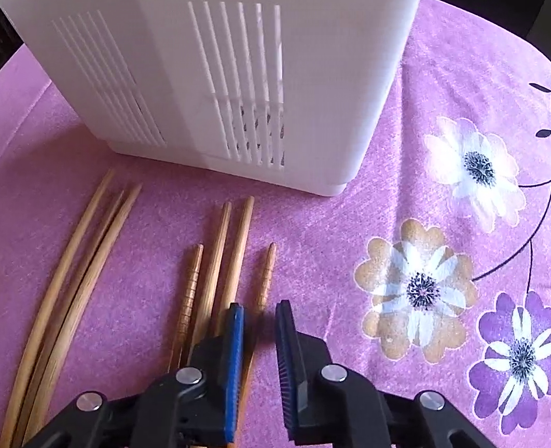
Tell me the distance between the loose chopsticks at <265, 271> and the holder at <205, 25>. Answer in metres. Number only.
0.097

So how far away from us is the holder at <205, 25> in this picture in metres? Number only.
0.070

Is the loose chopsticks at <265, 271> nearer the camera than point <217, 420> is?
no

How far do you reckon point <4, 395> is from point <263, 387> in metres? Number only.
0.146

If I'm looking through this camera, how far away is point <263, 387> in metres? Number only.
0.117

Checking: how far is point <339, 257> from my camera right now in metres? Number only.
0.137

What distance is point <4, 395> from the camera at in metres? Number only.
0.107

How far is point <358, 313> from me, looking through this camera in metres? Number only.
0.127

